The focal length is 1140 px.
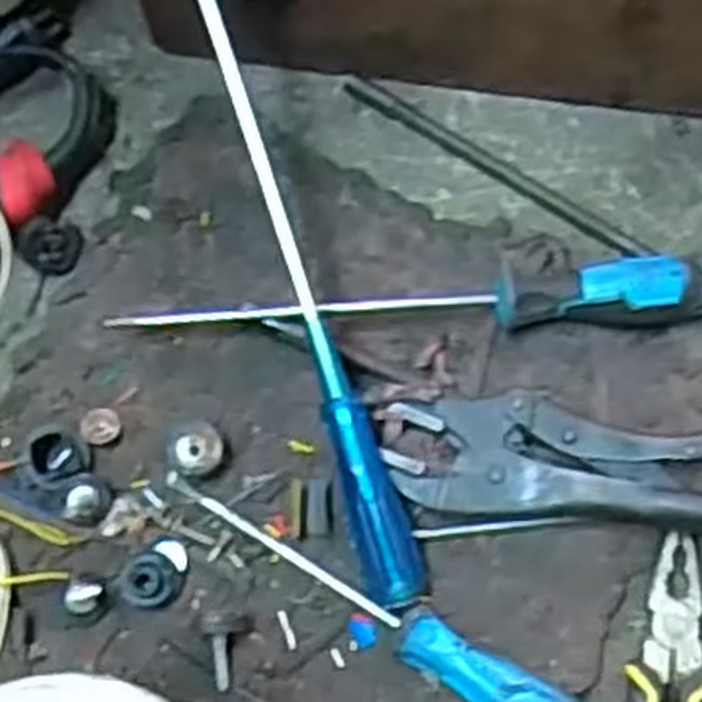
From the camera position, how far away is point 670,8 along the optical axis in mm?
592

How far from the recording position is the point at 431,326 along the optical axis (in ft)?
1.998

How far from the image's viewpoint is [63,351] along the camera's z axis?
1.974 feet

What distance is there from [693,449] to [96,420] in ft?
0.978

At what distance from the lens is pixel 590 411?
0.586 metres

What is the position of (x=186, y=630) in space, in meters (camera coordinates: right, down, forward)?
(-0.082, 0.140, 0.555)

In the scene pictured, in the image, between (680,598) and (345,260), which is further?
(345,260)

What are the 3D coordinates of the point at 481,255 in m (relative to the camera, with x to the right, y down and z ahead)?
(0.070, -0.050, 0.624)

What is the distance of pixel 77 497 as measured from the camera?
1.838ft

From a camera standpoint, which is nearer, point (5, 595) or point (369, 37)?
point (5, 595)

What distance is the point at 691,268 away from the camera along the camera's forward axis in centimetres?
58.3

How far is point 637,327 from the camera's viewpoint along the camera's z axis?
1.953 ft

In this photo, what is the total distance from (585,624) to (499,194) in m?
0.240

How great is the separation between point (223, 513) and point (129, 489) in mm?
51

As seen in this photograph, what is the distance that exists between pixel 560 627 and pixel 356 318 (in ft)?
0.629

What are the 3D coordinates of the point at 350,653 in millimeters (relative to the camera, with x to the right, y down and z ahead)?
(0, 150, 554)

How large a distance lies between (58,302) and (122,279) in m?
0.037

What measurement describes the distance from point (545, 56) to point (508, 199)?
2.99 inches

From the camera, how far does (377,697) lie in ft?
1.796

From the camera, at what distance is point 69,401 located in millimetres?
592

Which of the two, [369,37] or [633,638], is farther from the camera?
[369,37]
